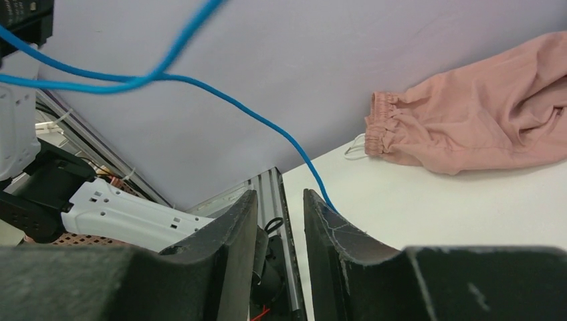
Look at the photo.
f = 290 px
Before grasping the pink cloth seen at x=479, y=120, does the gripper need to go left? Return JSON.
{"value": false}

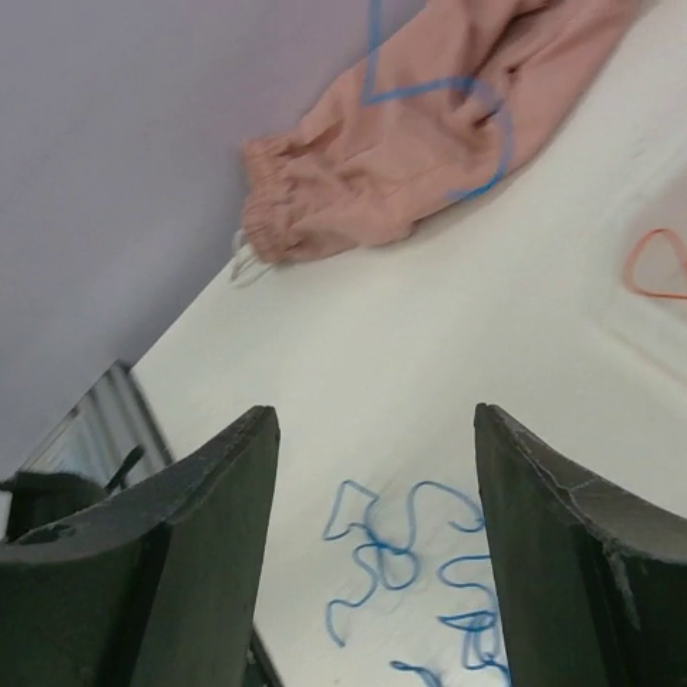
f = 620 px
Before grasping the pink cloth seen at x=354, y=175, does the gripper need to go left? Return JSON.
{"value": true}

